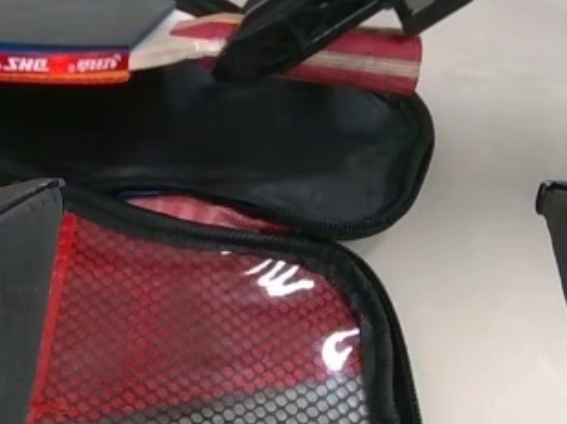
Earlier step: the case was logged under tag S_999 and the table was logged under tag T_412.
Can you tell if the spot at 441,213 is closer to the camera than the spot at 474,74?
yes
Tell me which of the spot at 197,245 and the spot at 178,89 is more distant from the lens.
the spot at 178,89
Tell me the distance from the camera to the spot at 547,204. Answer in cm.
10.8 cm
the case at 208,140 vs the spot at 43,197, which is further away
the case at 208,140
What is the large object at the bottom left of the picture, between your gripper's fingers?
It is part of an open zippered case with a red and black mesh-patterned panel.
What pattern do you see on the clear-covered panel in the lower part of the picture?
A honeycomb-like mesh pattern
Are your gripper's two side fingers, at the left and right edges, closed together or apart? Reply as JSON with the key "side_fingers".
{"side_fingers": "apart"}
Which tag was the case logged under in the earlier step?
Tag S_999
